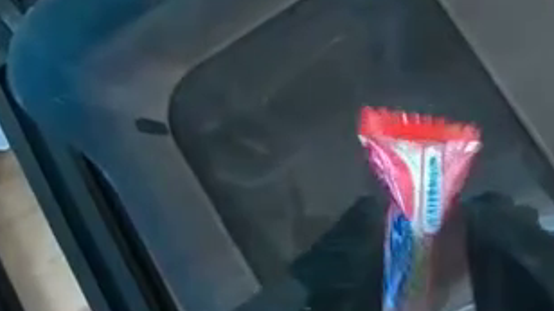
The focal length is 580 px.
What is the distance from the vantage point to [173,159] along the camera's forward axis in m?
0.241

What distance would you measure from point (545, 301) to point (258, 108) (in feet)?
0.594

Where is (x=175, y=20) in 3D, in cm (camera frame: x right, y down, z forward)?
(-4.0, -5.5, 24.2)

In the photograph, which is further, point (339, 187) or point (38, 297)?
point (38, 297)

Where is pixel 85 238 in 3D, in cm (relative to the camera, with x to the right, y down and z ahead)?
(-6.9, 3.0, 23.1)

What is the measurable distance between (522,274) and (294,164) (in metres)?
0.165

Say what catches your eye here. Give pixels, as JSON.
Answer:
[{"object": "red wrapped candy", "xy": [411, 195]}]

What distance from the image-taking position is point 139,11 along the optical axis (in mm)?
199

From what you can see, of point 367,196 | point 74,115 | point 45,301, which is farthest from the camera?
point 45,301

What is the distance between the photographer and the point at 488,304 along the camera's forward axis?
8.7cm

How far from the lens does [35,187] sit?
233mm

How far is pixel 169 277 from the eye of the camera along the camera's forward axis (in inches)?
9.00

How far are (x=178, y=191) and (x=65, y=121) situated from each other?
57 millimetres

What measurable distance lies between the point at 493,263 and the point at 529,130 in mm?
150

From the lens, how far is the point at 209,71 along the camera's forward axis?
0.795ft

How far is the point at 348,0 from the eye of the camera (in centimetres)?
23.3

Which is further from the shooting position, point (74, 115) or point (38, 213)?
point (38, 213)

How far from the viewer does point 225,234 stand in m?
0.238
